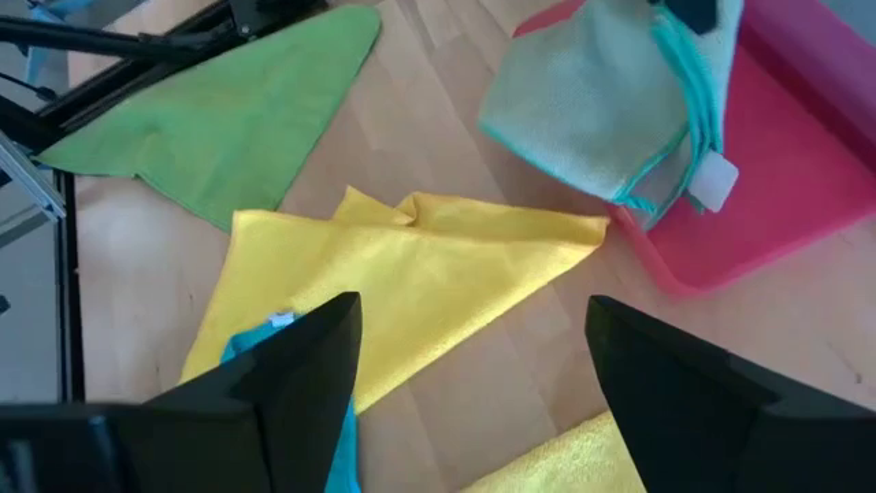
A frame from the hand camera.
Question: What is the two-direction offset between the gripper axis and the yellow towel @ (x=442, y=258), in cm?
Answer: 0.5 cm to the left and 9.3 cm down

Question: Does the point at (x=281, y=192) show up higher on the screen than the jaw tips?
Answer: yes

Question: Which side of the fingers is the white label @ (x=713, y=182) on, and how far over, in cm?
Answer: 16.7 cm to the right

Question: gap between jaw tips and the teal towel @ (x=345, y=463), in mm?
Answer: 295 mm

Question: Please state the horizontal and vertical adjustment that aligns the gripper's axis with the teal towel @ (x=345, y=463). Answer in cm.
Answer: 8.1 cm to the left and 22.7 cm down

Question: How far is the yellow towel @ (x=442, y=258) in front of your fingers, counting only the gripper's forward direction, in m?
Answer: 0.261 m

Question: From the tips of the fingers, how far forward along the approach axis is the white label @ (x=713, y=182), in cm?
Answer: 18.5 cm

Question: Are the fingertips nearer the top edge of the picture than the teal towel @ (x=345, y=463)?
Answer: yes

